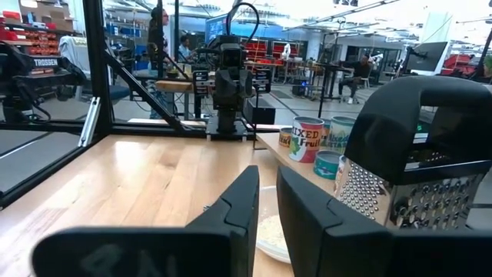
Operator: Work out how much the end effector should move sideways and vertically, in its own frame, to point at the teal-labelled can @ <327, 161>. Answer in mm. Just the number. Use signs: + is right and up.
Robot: 140, -145
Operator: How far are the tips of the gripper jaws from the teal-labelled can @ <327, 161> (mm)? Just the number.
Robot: 376
